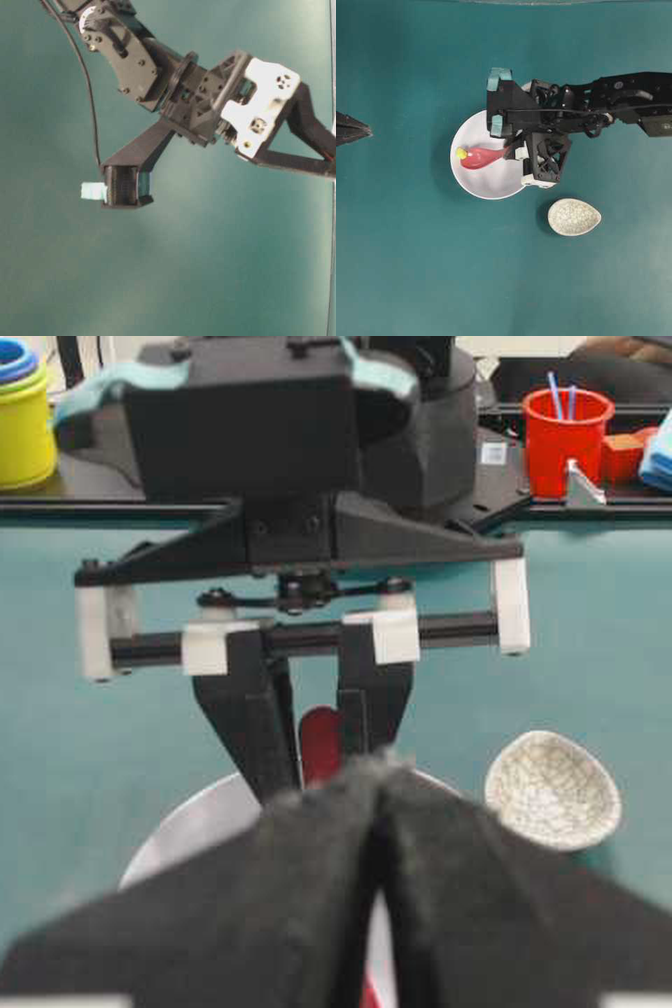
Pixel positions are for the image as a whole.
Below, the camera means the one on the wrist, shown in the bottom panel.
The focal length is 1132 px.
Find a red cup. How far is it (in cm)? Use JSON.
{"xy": [563, 437], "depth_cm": 83.0}
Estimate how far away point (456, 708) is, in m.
0.639
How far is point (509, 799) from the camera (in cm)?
55.3
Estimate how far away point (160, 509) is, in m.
0.815
